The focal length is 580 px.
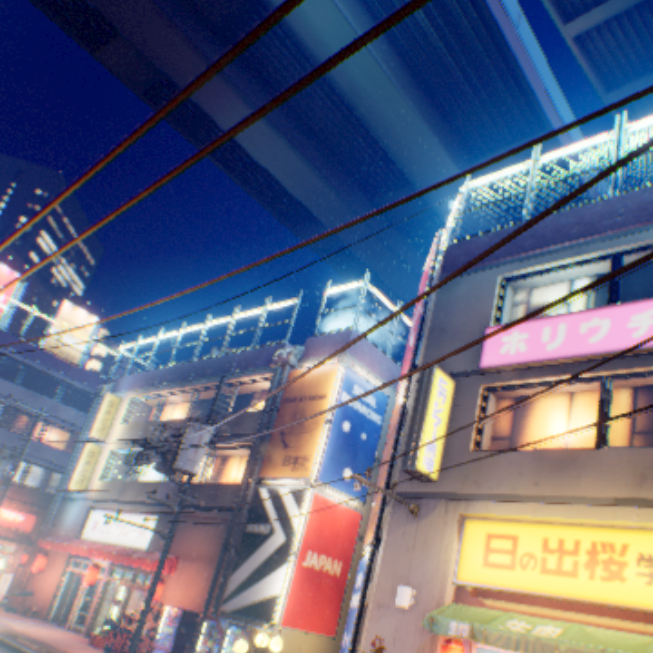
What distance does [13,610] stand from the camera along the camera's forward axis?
1044 inches

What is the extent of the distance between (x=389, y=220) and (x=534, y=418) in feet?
82.0

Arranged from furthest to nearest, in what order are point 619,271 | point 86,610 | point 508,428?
1. point 86,610
2. point 508,428
3. point 619,271

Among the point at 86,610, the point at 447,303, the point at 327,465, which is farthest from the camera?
the point at 86,610

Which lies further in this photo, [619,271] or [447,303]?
[447,303]

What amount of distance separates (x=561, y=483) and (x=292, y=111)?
2573 cm

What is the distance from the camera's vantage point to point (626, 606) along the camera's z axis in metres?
8.71

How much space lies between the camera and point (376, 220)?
35.4 m

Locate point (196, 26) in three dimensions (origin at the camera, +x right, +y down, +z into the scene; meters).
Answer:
(-5.43, -12.66, 28.06)

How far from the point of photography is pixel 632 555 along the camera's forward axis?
29.8ft

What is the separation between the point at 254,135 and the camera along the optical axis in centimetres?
3132

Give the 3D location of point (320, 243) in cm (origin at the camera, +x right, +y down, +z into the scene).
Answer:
(-22, -517, 4021)

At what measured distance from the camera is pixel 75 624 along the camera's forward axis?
26.6 m

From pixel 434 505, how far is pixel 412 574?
60.8 inches

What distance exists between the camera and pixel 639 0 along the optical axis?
68.9 ft

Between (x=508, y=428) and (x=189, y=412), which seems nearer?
(x=508, y=428)

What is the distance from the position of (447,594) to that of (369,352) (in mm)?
12040

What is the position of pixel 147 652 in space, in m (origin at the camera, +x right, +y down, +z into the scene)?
(-6.21, 11.42, 19.28)

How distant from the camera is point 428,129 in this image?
92.1 feet

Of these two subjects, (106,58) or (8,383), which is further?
(8,383)

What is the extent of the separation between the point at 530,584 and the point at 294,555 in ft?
31.2

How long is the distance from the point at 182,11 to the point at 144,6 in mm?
1568

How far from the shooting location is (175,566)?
21.3 metres
